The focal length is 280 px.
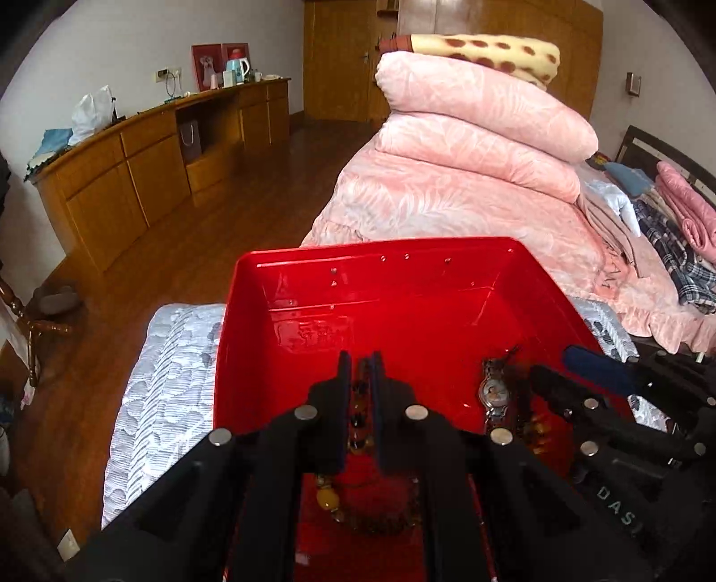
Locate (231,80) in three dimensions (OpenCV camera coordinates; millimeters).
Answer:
(-902, -1496, 1335)

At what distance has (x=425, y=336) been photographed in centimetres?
22.8

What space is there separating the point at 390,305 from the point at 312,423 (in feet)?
0.60

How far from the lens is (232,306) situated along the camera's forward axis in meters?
0.16

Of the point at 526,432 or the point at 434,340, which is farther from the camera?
the point at 434,340

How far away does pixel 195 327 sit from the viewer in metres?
0.22

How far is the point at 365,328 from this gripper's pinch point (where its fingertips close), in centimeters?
10.0

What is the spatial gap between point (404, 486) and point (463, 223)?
51.2 centimetres

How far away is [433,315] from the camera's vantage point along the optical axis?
0.24 meters

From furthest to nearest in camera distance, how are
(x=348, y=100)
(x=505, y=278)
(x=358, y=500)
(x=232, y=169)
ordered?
(x=348, y=100)
(x=232, y=169)
(x=505, y=278)
(x=358, y=500)

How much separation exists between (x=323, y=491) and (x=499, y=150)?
776mm

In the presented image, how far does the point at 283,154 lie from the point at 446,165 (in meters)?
1.75

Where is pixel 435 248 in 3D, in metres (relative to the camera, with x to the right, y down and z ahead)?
(0.063, -0.039, 0.224)

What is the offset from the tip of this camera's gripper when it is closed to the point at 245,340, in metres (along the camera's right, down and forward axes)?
(-0.075, -0.004, 0.037)

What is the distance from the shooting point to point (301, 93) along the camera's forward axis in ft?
9.81

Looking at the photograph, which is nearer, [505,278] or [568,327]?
[568,327]

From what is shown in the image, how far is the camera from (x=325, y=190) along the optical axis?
1.51 metres

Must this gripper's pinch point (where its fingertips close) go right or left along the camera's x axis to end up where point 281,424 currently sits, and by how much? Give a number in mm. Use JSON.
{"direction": "left", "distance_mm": 22}

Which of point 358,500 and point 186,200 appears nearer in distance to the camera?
point 358,500

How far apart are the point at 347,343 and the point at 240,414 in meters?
0.11

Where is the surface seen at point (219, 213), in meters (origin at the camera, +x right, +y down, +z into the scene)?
(-0.745, -0.429, 1.280)

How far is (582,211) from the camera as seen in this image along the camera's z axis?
1.974ft

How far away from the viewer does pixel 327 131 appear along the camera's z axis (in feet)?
8.58

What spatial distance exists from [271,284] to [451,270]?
15.9 cm

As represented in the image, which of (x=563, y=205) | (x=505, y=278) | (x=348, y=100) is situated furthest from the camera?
(x=348, y=100)

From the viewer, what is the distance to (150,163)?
38.23 inches

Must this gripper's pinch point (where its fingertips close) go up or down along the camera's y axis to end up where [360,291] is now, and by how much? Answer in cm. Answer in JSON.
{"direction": "up", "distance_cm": 3.7}
